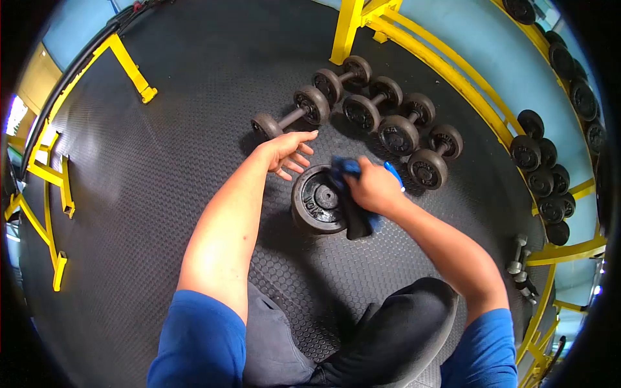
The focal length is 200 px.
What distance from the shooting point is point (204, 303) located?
5.66 inches

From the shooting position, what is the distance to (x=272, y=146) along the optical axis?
343 millimetres

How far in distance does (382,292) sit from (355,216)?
0.356 meters

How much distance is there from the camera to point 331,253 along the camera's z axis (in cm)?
57.0

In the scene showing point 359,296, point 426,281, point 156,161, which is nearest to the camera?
point 426,281

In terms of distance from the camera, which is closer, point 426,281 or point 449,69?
point 426,281

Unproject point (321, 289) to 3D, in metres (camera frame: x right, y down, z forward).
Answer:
(0.035, 0.299, 0.536)

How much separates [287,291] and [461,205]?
74.1 centimetres

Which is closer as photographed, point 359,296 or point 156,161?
point 359,296

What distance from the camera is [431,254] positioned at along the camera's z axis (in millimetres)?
250

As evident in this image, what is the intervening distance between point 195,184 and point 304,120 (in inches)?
17.26

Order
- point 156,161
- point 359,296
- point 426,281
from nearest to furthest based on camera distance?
point 426,281
point 359,296
point 156,161

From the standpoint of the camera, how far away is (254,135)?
0.661 m

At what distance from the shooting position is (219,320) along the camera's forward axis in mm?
138

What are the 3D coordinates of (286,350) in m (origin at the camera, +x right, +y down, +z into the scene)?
(-0.033, 0.240, 0.223)

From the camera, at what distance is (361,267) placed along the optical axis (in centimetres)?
56.4

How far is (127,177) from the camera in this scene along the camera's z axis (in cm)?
57.3

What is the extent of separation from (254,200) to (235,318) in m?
0.153

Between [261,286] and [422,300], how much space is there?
1.457 ft

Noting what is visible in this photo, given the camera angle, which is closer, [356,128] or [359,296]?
[359,296]

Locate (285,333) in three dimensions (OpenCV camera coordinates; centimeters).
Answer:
(-3.4, 21.5, 23.7)

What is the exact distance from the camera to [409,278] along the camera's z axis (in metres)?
0.567

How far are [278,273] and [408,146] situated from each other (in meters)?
0.570
